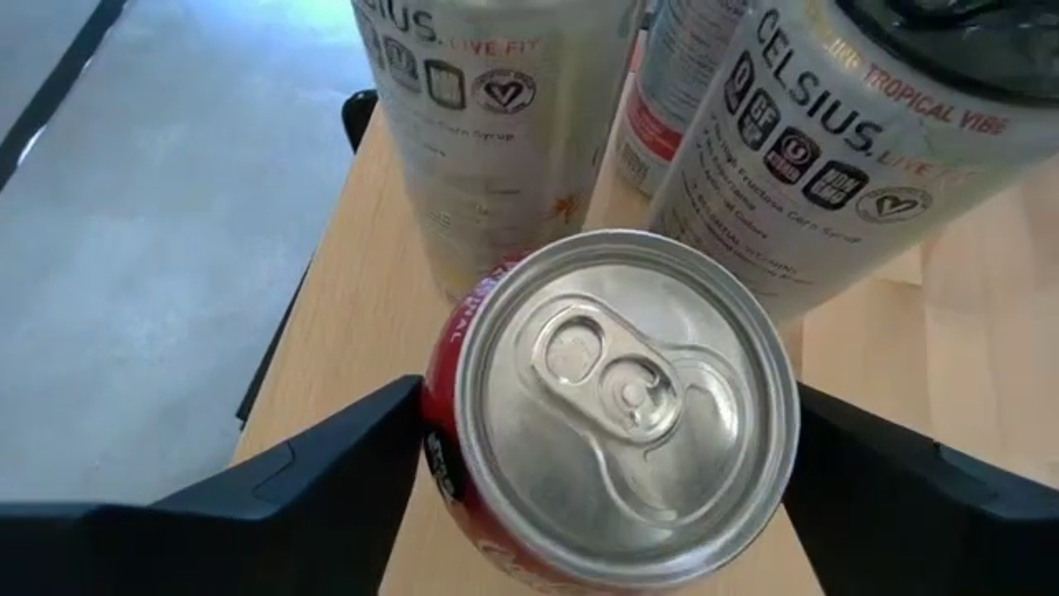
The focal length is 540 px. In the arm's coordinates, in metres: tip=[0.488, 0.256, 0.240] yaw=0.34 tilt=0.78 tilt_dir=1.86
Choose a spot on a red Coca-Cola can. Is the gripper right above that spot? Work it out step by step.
Red Coca-Cola can: pixel (604, 414)
Going straight down, the gripper lands at: (583, 397)
Gap right in the image: about -0.001 m
Gap up in the image: about -0.010 m
Image right, in the arm's axes = (cos(yaw), sin(yaw)) = (cos(0.34), sin(0.34)) = (0.943, 0.333)
Image up, in the arm's axes = (-sin(yaw), cos(yaw)) = (-0.333, 0.943)
Move = gap right * image right + gap up * image up = -0.001 * (0.943, 0.333) + (-0.010) * (-0.333, 0.943) = (0.002, -0.010) m
New position = tip + move = (0.488, 0.256) + (0.002, -0.010) = (0.490, 0.246) m
Distance to move = sqrt(0.002^2 + (-0.010)^2) = 0.010 m
Lined up (within 0.02 m)? 0.010 < 0.02, so yes
